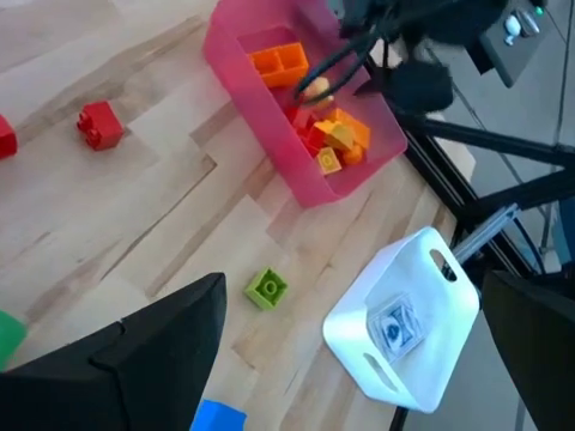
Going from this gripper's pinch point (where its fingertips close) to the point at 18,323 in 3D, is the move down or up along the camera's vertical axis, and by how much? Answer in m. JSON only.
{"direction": "down", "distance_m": 0.046}

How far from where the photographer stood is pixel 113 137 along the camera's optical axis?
35.6cm

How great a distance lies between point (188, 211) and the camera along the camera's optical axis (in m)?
0.401

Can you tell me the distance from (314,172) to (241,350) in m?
0.201

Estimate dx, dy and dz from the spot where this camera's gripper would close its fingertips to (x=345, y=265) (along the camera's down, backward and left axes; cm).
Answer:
(4.4, -38.8, -5.6)

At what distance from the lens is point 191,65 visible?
45.4 cm

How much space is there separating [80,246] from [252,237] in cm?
16.3

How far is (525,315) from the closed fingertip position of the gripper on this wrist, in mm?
42

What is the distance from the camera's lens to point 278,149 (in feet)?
1.497

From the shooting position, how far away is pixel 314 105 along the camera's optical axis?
1.647 feet

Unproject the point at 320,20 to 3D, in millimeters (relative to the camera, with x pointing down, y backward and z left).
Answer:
(-279, -554, -48)

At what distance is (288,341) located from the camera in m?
0.419

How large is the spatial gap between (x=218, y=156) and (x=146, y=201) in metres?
0.097

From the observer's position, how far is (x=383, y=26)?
336mm

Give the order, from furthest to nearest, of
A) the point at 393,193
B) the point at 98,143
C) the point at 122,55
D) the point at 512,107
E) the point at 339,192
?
the point at 512,107
the point at 393,193
the point at 339,192
the point at 122,55
the point at 98,143

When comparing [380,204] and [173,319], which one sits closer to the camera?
[173,319]

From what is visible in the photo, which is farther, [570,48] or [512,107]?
[570,48]

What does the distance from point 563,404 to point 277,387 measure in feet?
1.179

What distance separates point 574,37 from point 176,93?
6.361 meters

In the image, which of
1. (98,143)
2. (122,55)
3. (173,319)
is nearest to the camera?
(173,319)

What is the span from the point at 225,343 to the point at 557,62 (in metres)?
5.249

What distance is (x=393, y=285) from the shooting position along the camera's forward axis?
51.7cm

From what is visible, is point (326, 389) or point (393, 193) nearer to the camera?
point (326, 389)

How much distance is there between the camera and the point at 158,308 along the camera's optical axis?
8.4 cm

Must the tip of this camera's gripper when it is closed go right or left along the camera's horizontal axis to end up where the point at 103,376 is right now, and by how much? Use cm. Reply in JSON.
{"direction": "left", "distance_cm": 4.7}

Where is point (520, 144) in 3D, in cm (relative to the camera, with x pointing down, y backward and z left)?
(-10.4, -53.6, -34.0)

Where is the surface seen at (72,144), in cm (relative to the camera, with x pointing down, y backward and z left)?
(-6.3, -36.0, 18.9)
